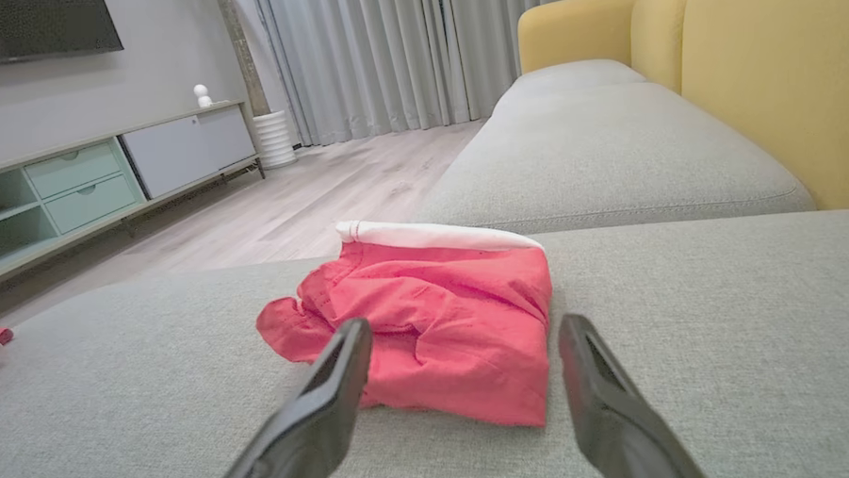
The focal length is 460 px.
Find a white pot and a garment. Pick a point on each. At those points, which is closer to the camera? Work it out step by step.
White pot: pixel (275, 144), depth ≈ 325.8 cm
Garment: pixel (451, 352), depth ≈ 22.7 cm
Compare the depths: 22.7 < 325.8
Closer to the camera: garment
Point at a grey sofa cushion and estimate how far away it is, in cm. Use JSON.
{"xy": [832, 339], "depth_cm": 24.7}
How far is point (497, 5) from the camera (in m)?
3.268
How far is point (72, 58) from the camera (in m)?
2.220
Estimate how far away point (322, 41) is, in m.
3.607
